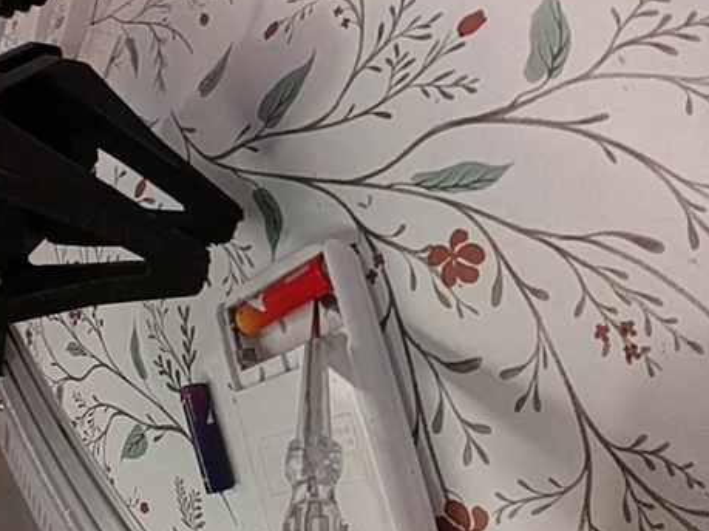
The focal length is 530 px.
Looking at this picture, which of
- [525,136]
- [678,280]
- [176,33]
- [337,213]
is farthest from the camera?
[176,33]

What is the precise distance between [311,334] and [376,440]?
0.129ft

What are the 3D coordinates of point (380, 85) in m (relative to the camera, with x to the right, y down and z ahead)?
(0.009, -0.055, 0.154)

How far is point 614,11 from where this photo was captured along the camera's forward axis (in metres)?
0.112

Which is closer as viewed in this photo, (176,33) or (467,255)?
(467,255)

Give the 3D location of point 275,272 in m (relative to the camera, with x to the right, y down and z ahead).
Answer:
(-0.024, 0.002, 0.159)

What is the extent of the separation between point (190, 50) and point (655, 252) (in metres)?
0.201

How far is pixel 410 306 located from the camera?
0.144 meters

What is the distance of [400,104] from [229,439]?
0.436 feet

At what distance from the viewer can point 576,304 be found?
11.7 cm

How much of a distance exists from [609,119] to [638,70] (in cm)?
1.5

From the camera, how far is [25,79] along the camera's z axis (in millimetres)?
131

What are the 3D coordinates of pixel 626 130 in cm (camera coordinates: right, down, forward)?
(6.4, -3.2, 11.1)

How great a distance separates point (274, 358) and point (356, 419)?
0.125 feet

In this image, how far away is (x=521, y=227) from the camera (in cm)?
12.7

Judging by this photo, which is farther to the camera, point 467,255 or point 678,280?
point 467,255

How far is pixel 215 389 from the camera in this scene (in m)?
0.193

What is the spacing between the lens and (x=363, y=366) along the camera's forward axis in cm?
13.5

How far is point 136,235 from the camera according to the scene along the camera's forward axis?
0.415 ft

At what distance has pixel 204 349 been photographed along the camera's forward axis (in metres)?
0.198

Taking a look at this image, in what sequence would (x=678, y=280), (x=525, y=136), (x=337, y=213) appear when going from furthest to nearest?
1. (x=337, y=213)
2. (x=525, y=136)
3. (x=678, y=280)

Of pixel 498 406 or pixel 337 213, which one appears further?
pixel 337 213

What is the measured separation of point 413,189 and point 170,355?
129 mm
